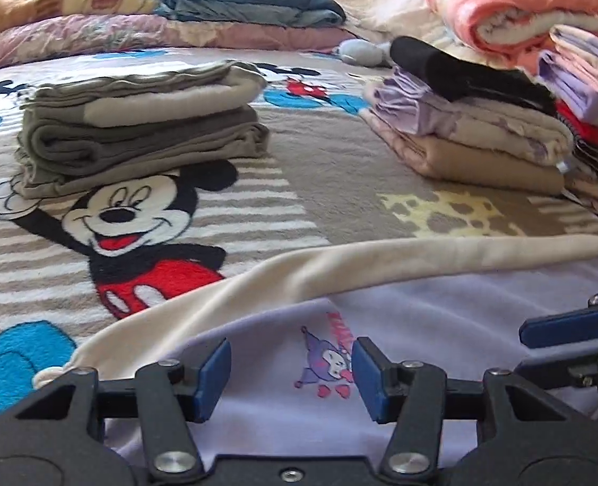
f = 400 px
1. Tell me the distance between the camera and the point at (x=396, y=343).
Maybe 21.8 centimetres.
2. The point at (x=111, y=77) vs the point at (x=181, y=441): is the first one nearer the camera?
No.
3. ok so the point at (x=502, y=175) and the point at (x=371, y=40), which one is further away from the camera in this shot
The point at (x=371, y=40) is farther.
4. Estimate depth: the point at (x=443, y=405).
The depth is 7.9 centimetres.
5. how far away is the point at (x=247, y=481) from the camera in this shot
About 5.4 centimetres.
